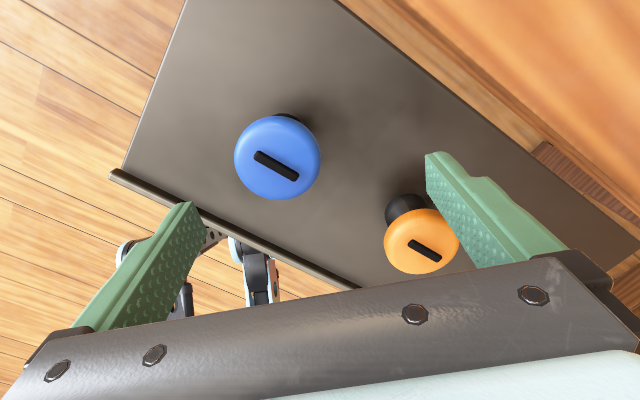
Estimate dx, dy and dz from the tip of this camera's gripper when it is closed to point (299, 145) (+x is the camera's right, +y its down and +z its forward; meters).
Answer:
(-0.004, -0.022, -0.014)

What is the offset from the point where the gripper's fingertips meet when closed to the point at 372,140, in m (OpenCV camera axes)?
(0.034, -0.031, 0.024)

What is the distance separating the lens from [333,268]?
8.77 inches

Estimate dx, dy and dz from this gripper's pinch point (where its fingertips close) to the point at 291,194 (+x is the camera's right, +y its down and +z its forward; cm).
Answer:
(-0.9, -0.1, -0.2)

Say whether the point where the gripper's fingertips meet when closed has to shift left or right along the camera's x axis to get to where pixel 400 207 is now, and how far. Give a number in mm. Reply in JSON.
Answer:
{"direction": "right", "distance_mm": 53}

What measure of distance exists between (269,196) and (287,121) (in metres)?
0.04

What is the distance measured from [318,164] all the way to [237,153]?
0.04 metres

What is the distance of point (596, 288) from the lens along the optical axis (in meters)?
0.07

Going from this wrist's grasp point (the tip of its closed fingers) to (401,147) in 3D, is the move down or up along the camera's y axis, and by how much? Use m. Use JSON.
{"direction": "up", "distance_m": 0.028}

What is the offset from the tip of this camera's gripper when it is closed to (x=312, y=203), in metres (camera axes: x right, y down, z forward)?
(0.000, 0.004, 0.043)

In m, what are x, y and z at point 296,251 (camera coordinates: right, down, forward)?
(-0.016, 0.035, 0.215)

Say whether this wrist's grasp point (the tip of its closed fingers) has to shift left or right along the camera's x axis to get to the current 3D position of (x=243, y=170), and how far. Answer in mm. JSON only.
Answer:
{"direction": "left", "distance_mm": 30}

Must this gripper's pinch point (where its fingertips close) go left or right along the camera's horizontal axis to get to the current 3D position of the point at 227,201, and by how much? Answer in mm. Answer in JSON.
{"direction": "left", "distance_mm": 52}

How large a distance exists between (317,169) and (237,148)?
1.45 inches

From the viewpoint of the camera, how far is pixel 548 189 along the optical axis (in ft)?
0.64

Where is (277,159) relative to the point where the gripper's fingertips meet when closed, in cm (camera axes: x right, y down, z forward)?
(-1.4, -1.6, -1.1)

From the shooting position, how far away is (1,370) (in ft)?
5.03

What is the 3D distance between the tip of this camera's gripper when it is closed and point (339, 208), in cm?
4.9

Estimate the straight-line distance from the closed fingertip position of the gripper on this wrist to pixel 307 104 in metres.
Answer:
0.05

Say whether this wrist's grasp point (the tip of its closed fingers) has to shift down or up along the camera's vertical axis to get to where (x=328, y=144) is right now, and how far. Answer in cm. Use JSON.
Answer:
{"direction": "up", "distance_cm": 2.9}
